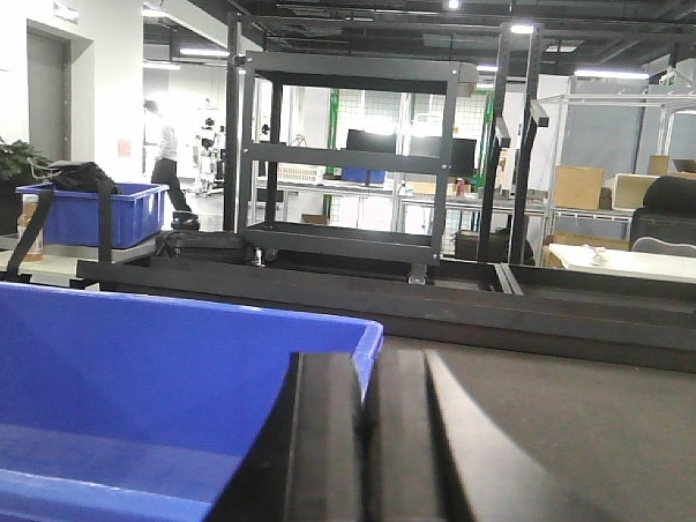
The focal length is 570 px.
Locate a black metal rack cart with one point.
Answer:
[356, 150]

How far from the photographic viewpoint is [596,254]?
7.958ft

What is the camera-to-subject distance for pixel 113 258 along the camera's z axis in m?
1.672

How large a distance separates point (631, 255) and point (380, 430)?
2.914 meters

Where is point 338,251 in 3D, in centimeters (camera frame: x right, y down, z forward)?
(-3.3, -3.3, 190.7)

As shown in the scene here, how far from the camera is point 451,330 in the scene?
1.107 m

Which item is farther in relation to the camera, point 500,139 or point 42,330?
point 500,139

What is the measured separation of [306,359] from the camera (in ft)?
0.338

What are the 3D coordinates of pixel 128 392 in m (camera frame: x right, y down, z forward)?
(-0.252, 0.150, 0.670)

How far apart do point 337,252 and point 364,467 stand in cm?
182.6

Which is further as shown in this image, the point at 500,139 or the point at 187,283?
the point at 500,139

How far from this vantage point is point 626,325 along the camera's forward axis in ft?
3.440

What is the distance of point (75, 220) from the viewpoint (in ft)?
5.756

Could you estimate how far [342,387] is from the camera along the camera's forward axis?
0.315 feet

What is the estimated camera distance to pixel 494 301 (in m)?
1.296

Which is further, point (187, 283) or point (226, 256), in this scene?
point (226, 256)

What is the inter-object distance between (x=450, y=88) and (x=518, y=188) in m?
0.536

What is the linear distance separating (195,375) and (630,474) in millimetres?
521
